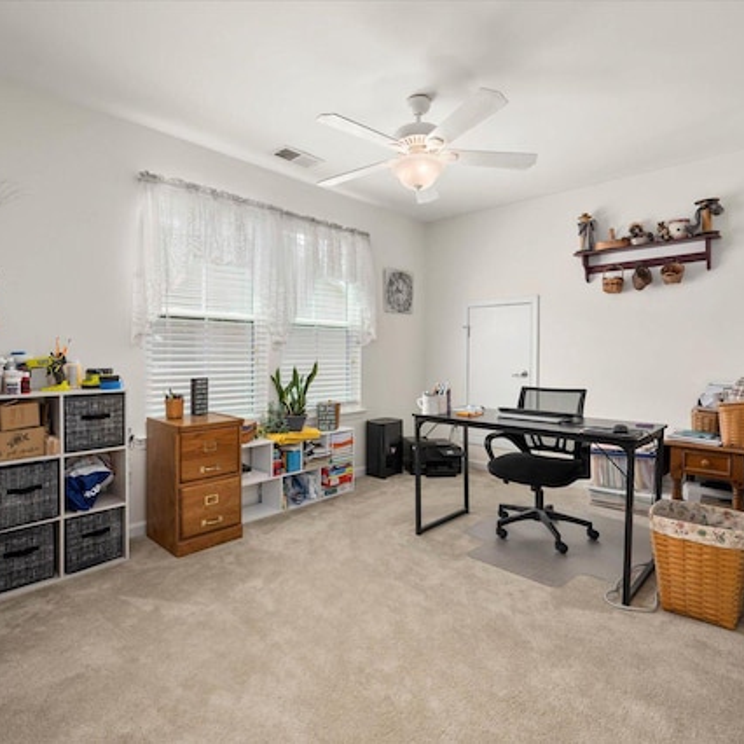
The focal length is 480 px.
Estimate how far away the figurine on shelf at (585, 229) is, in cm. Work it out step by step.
Edge pixels: (586, 212), (586, 250)
True size: about 34.2 cm
Apparent size = 250 - 212 = 38 px
Depth = focal length * true size / apparent size = 480 * 34.2 / 38 = 432.0 cm
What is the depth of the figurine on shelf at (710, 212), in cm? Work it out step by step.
Edge pixels: (709, 197), (709, 232)
True size: about 27.0 cm
Apparent size = 232 - 197 = 35 px
Depth = focal length * true size / apparent size = 480 * 27.0 / 35 = 370.3 cm
